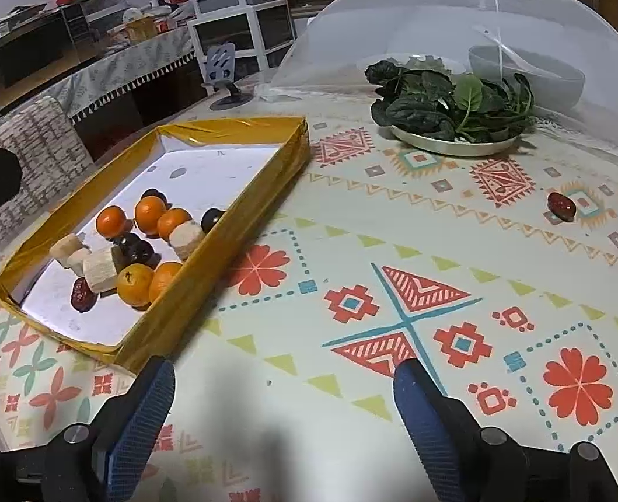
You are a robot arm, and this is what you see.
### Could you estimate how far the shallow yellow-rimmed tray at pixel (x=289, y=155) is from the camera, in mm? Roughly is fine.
345

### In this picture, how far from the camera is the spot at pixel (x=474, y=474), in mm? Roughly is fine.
63

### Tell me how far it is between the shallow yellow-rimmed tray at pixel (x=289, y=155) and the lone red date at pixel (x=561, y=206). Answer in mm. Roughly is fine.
266

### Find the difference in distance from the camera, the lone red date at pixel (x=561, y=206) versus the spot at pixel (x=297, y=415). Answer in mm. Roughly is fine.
80

